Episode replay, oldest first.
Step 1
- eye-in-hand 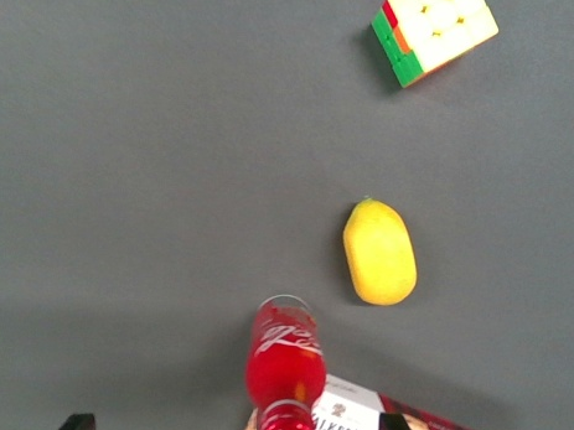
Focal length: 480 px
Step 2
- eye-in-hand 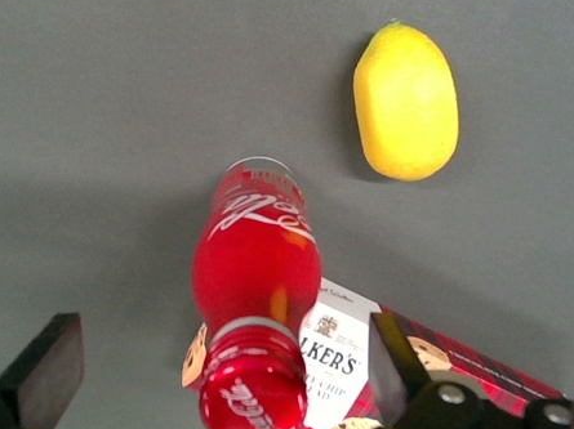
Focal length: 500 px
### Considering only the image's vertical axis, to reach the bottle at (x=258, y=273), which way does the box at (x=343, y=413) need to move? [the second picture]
up

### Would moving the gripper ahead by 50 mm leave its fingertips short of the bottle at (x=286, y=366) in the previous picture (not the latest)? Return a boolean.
true

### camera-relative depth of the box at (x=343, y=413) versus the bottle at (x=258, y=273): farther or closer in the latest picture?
farther

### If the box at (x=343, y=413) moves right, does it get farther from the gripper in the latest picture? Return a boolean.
true

